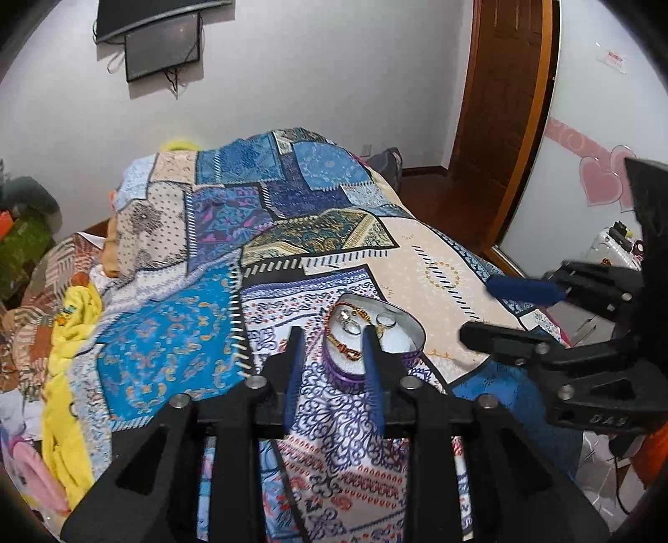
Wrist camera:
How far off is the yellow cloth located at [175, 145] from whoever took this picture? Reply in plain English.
The yellow cloth located at [175, 145] sits 43.0in from the camera.
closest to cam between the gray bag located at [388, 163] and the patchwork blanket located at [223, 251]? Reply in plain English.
Checking the gray bag located at [388, 163] against the patchwork blanket located at [223, 251], the one with less depth is the patchwork blanket.
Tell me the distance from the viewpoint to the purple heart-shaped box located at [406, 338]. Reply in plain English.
The camera sees the purple heart-shaped box located at [406, 338] at a depth of 9.7in.
